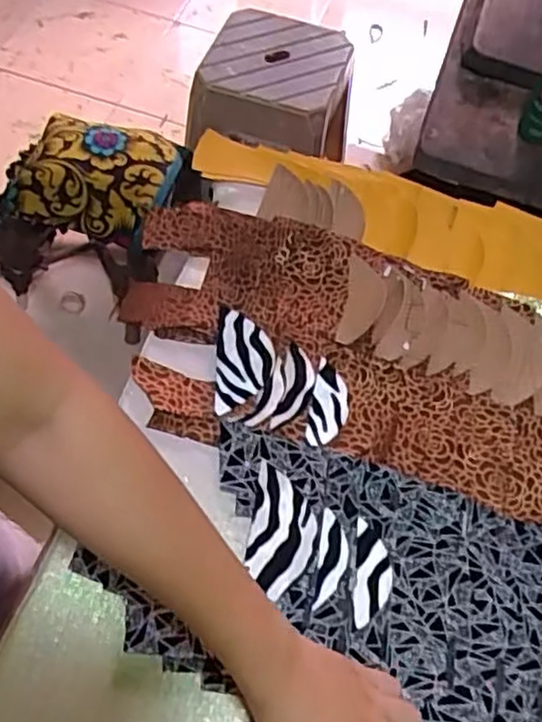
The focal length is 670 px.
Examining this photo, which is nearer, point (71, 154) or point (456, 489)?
point (456, 489)

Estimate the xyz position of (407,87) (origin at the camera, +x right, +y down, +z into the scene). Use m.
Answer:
(0.403, -0.815, 2.035)

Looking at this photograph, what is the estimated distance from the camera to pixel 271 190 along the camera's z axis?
718 mm

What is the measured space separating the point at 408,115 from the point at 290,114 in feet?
1.85

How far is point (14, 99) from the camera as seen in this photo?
1927 millimetres

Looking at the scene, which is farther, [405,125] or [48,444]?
[405,125]

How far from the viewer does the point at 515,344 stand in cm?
64.2

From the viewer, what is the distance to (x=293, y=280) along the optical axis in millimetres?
661

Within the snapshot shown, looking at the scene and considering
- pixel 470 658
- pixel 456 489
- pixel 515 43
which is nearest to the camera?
pixel 470 658

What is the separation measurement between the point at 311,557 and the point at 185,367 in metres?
0.20

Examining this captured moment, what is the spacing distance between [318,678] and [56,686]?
0.646 ft

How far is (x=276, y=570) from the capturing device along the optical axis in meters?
0.52

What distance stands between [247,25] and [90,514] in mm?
1363

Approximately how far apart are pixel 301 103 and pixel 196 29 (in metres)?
1.04

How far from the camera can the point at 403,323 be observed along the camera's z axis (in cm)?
63.7

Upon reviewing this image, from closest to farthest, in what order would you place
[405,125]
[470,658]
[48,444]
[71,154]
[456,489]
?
[48,444] → [470,658] → [456,489] → [71,154] → [405,125]

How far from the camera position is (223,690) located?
18.70 inches

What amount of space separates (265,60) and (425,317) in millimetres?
963

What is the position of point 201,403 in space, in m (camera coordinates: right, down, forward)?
(-0.062, 0.037, 0.588)

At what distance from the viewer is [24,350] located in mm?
297

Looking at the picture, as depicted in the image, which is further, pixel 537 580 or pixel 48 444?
pixel 537 580

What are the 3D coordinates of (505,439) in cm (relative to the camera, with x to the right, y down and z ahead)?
(20.2, 6.8, 59.4)

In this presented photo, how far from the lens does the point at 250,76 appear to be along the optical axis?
136.7 cm
